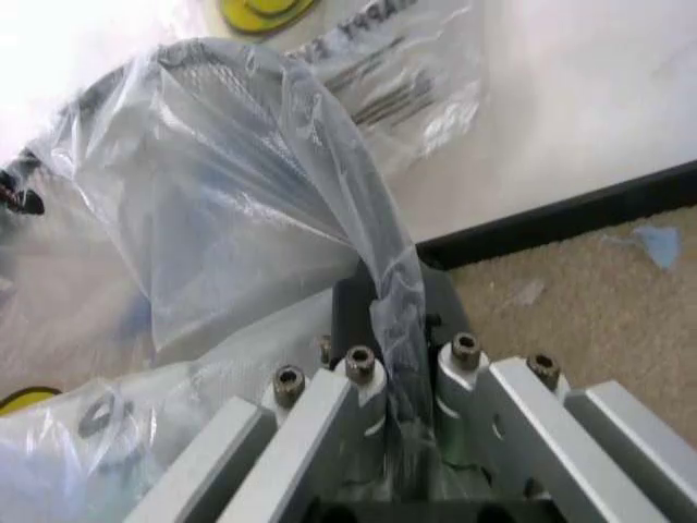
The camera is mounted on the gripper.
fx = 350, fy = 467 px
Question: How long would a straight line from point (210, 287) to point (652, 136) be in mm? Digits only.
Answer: 502

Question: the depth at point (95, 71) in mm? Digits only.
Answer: 432

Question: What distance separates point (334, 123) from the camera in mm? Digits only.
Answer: 116

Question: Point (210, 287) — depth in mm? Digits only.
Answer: 169

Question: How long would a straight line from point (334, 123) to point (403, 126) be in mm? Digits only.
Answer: 266

